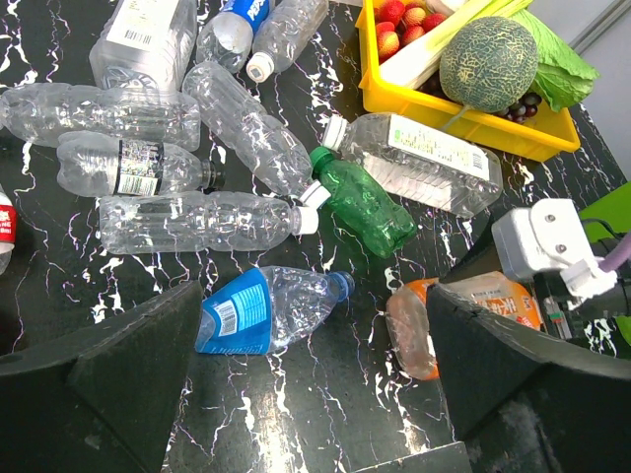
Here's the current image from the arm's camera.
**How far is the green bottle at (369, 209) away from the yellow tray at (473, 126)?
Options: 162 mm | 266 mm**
266 mm

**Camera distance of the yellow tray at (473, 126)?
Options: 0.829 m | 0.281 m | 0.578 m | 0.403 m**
0.578 m

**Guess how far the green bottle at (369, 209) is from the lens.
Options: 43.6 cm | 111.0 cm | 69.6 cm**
43.6 cm

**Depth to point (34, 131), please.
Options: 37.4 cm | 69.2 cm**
37.4 cm

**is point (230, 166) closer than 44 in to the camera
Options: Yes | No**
Yes

